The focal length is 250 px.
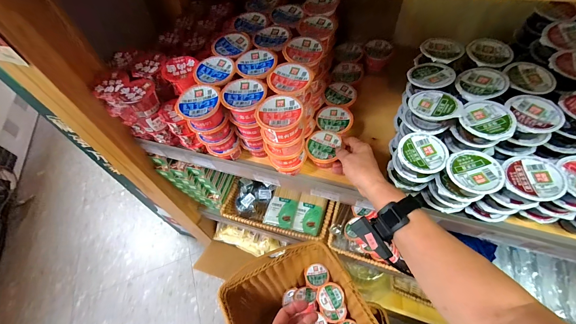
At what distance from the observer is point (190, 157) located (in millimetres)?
587

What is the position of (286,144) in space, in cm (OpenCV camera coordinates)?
(-0.2, -2.9, 40.9)

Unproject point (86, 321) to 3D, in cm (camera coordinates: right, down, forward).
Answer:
(-101.2, 80.5, 127.1)

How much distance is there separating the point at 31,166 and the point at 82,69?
1930 millimetres

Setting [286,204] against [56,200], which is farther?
[56,200]

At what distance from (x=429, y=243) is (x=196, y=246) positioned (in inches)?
54.74

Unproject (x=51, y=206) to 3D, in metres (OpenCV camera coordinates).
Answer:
(-1.567, 0.295, 1.675)

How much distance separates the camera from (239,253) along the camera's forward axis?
103.3 centimetres

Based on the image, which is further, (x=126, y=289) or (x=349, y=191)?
(x=126, y=289)

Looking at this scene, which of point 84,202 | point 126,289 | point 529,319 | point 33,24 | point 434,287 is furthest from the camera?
point 84,202

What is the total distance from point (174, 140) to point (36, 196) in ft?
6.07

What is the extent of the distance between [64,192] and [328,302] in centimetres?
191.6

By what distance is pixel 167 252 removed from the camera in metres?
1.43

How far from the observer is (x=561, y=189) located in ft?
1.09

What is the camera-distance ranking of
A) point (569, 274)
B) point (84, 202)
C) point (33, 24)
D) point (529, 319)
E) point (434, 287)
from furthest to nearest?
point (84, 202) → point (569, 274) → point (33, 24) → point (434, 287) → point (529, 319)

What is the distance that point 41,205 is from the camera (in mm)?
1678

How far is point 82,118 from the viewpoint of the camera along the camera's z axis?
50.4 centimetres

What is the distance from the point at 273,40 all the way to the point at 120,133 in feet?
1.29

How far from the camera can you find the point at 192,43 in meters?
0.59

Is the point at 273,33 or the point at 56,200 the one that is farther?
the point at 56,200

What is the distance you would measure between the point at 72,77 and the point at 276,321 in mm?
540

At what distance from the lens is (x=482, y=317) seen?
0.27m

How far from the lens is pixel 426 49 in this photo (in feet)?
1.50
